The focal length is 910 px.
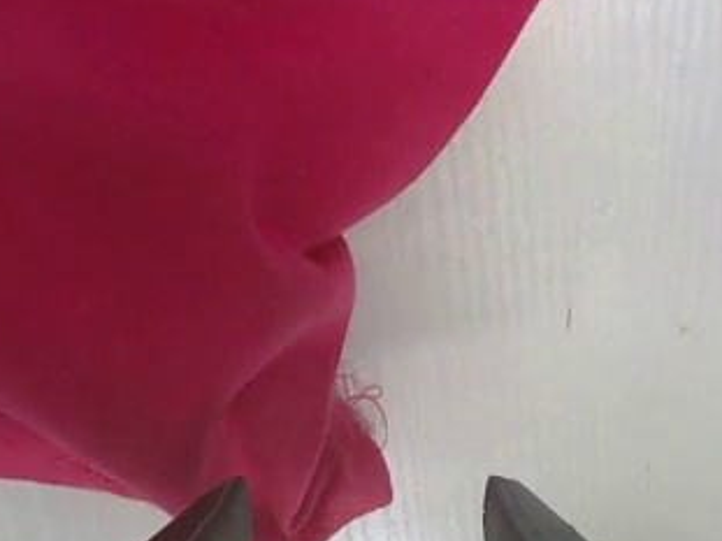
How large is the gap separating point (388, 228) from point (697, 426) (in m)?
0.09

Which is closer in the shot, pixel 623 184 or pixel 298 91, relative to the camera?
pixel 298 91

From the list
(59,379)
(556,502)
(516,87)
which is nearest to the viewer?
(59,379)

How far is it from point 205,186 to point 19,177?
1.17 inches

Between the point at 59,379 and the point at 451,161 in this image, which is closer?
the point at 59,379

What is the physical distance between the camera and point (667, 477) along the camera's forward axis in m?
0.21

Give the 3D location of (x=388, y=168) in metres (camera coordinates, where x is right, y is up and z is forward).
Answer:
(0.005, 0.018, 0.165)

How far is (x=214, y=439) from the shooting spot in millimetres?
159

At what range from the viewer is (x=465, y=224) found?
0.596ft

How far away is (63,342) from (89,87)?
0.04 meters

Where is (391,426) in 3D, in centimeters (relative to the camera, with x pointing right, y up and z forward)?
(0.6, -3.3, 19.3)

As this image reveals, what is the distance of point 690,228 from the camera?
0.19 m

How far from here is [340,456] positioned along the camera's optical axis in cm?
17.9

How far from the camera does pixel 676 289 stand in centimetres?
19.5

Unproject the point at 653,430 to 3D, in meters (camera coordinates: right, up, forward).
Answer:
(0.068, -0.036, 0.205)

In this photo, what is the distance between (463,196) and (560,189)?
2.0cm

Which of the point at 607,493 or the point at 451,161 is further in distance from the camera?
the point at 607,493

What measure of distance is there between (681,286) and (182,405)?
10.9cm

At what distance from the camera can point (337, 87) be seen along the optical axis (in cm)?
16.1

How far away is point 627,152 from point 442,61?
45 mm

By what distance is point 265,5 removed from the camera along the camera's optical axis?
0.514ft

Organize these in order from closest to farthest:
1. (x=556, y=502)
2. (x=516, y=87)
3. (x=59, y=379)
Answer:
(x=59, y=379), (x=516, y=87), (x=556, y=502)

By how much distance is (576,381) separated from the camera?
0.649 ft
